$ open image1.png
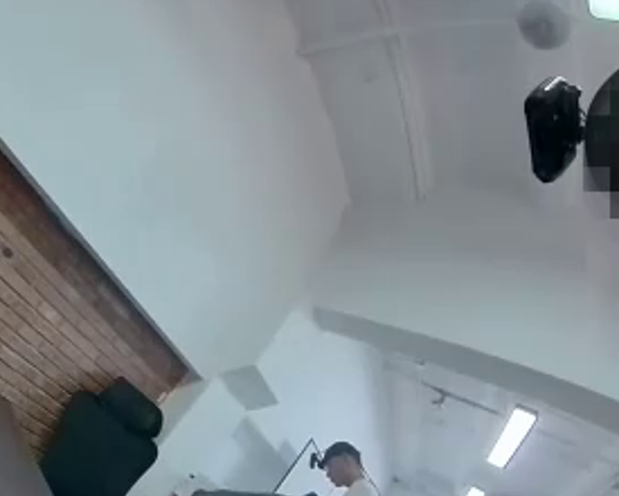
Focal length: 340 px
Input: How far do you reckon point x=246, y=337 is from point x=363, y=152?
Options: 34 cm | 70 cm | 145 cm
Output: 145 cm
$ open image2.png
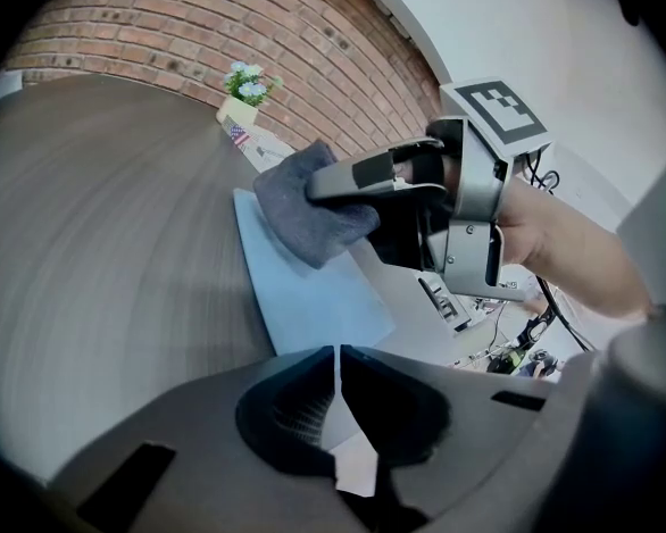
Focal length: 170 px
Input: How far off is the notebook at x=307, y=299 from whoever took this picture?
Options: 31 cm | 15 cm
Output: 15 cm
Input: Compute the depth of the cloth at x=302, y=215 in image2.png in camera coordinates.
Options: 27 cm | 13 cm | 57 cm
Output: 13 cm
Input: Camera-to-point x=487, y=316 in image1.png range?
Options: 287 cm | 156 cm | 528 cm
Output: 156 cm
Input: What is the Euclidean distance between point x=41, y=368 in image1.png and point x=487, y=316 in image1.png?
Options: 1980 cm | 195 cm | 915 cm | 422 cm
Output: 195 cm
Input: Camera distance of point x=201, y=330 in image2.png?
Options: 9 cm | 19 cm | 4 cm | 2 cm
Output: 9 cm
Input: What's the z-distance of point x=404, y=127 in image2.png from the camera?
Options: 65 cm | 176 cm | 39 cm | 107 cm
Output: 65 cm
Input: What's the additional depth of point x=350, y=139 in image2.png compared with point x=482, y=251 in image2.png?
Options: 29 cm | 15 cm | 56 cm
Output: 56 cm
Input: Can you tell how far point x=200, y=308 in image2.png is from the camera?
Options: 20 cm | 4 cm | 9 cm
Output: 9 cm
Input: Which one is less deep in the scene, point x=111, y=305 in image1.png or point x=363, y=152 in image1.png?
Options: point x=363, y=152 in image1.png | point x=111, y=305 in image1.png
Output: point x=111, y=305 in image1.png
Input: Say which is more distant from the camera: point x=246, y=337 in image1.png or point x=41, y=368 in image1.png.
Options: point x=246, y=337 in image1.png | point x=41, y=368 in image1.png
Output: point x=246, y=337 in image1.png
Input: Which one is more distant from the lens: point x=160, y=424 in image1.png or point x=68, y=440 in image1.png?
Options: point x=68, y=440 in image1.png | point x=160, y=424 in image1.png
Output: point x=160, y=424 in image1.png
